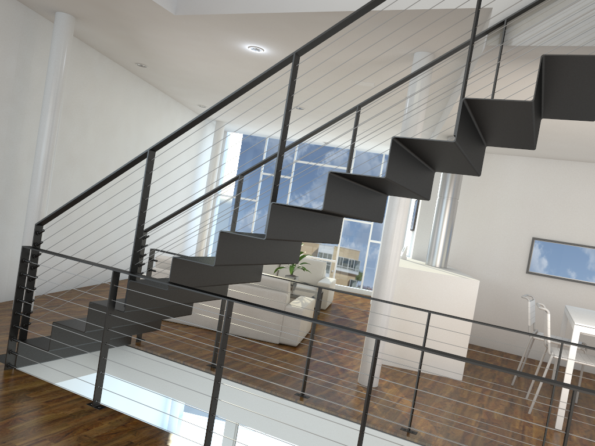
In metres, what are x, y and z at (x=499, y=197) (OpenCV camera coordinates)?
(2.31, -0.44, 5.86)

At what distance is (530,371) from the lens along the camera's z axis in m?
5.01

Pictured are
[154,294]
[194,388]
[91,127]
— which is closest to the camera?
[154,294]

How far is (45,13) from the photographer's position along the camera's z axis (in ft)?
13.6

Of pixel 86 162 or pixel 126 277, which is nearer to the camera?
pixel 86 162

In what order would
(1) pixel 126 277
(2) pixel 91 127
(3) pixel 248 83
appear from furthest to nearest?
(1) pixel 126 277 → (2) pixel 91 127 → (3) pixel 248 83

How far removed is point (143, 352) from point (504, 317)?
13.2 ft

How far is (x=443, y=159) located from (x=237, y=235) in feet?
3.44

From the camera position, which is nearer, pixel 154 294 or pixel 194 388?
pixel 154 294

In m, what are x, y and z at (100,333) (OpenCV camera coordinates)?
(-1.20, 0.59, 3.15)

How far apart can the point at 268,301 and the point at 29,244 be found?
6.52 ft

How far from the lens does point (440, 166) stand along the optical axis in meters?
2.66

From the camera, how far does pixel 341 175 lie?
225 centimetres

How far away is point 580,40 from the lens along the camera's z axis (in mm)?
2595

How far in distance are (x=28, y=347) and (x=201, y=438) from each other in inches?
236

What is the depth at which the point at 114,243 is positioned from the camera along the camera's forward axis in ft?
19.8

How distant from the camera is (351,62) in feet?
13.5

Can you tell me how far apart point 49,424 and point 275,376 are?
5.15ft

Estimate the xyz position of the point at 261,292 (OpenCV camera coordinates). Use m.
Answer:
(-0.31, 0.49, 4.47)

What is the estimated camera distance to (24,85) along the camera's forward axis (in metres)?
4.17

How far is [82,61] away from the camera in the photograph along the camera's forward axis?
16.0 ft

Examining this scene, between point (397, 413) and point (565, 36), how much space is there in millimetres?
2339

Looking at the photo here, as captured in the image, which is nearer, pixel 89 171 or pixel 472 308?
pixel 472 308
